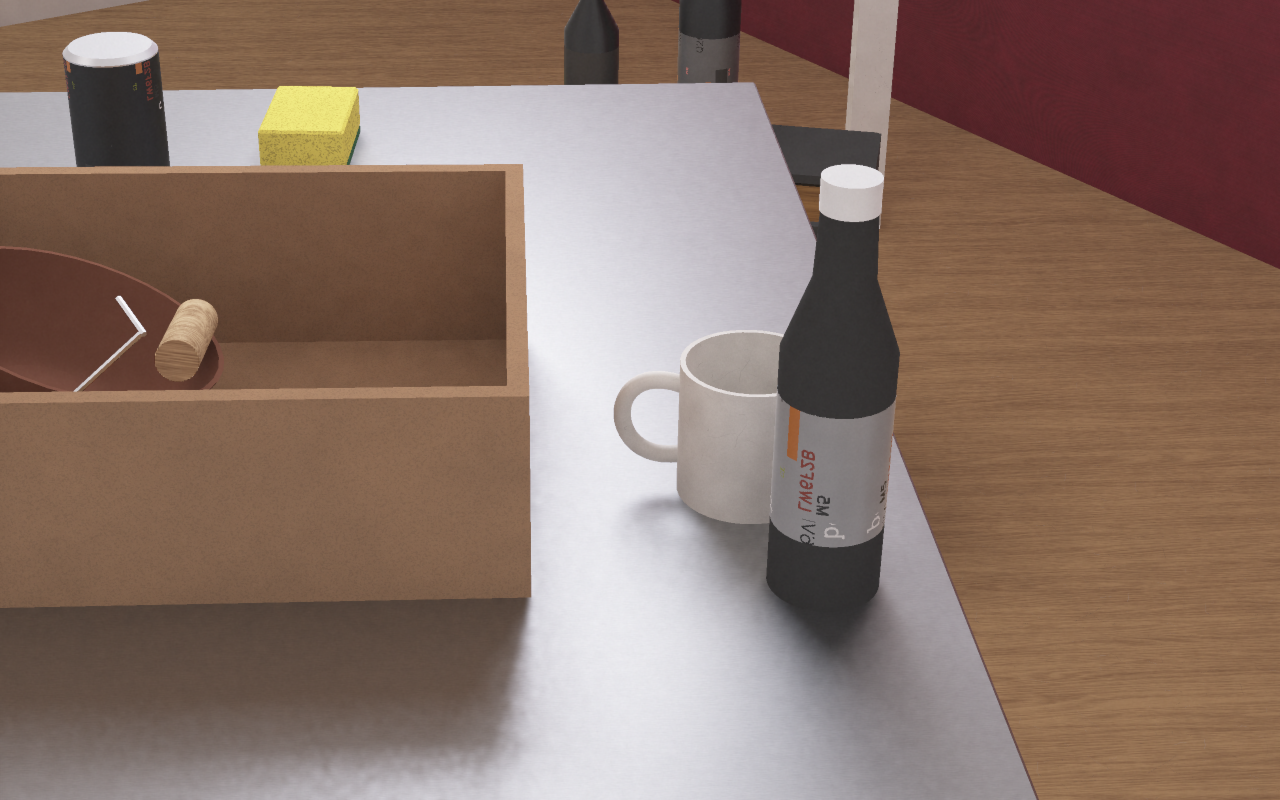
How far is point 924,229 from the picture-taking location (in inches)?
148.71

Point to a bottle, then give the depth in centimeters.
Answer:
(835, 410), 99.5 centimeters

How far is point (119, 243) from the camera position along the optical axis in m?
1.260

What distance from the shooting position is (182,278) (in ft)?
4.181

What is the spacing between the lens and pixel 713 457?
3.646 ft

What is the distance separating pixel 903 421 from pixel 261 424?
2.219m

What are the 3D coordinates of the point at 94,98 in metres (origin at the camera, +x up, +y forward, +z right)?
(0.211, 1.422, -0.382)

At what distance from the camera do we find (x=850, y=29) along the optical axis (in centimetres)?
443.6

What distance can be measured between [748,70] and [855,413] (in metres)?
3.605

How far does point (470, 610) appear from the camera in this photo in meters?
1.048

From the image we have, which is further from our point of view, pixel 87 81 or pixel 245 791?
pixel 87 81

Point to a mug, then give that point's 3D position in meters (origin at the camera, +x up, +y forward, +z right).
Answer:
[717,423], at (-0.013, 1.100, 0.042)

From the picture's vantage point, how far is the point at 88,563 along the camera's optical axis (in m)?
1.032

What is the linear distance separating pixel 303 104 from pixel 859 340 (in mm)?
725

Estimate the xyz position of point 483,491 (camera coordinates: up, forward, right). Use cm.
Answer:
(-4.6, 102.6, -7.9)

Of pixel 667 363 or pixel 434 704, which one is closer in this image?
pixel 434 704

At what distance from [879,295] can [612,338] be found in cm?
35.6

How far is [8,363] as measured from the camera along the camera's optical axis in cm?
115.1

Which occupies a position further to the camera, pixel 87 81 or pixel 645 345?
pixel 87 81
